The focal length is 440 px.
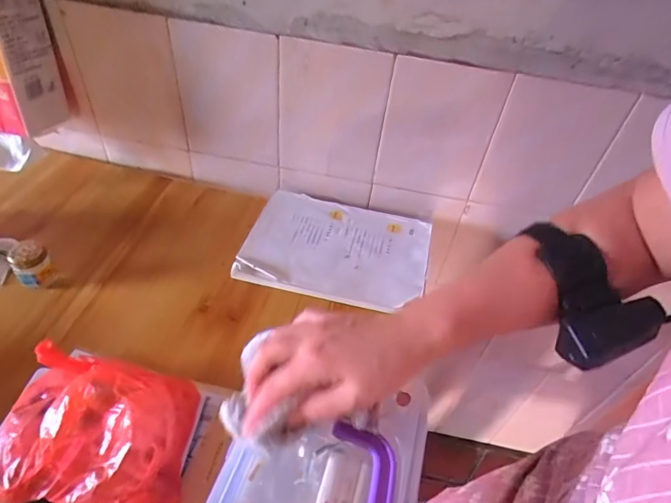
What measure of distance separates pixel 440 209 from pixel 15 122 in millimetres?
624

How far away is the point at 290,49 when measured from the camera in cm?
57.7

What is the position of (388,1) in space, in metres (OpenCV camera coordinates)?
(0.066, -0.309, 0.541)

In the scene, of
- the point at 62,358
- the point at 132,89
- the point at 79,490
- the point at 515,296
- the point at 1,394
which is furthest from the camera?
the point at 132,89

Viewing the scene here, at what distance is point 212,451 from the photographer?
42.9cm

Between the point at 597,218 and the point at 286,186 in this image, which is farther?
the point at 286,186

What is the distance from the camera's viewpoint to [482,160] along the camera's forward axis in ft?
2.105

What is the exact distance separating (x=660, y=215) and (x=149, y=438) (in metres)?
0.425

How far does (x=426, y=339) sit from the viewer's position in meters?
0.303

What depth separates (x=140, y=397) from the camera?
38.0 cm

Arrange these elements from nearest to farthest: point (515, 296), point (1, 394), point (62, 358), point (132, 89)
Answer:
point (515, 296)
point (62, 358)
point (1, 394)
point (132, 89)

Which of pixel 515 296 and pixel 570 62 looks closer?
pixel 515 296

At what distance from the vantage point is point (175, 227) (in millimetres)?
655

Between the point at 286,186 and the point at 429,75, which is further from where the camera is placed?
the point at 286,186

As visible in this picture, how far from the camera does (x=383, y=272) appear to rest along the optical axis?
612 mm

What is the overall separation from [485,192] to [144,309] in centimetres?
51.0

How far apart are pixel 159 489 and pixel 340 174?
48.1 cm

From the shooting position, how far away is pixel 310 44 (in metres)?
0.553

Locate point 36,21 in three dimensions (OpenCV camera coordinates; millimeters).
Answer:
(-400, -308, 588)

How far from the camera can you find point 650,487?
177 mm

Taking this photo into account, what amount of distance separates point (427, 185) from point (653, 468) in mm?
536

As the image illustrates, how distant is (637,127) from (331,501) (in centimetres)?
57.8

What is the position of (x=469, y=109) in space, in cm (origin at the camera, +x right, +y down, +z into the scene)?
(17.7, -18.8, 58.2)
